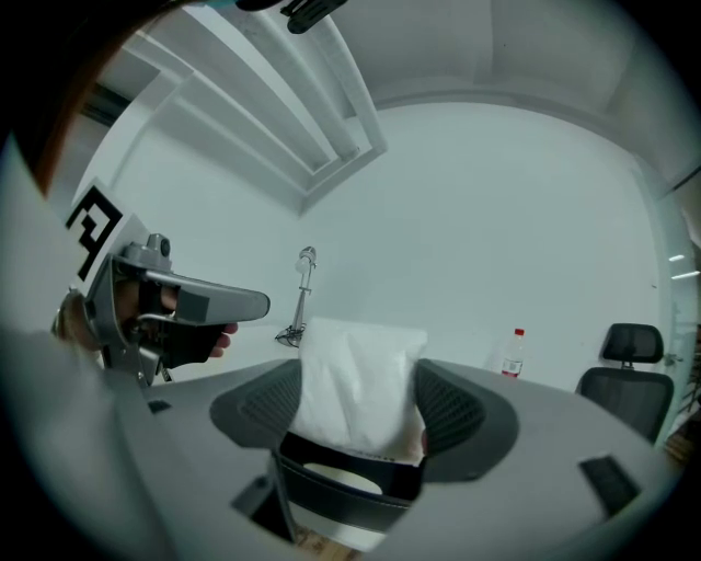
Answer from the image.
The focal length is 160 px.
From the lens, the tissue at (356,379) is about 0.086m away.
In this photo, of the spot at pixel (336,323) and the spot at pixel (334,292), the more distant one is the spot at pixel (334,292).
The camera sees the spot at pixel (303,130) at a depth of 0.783m.
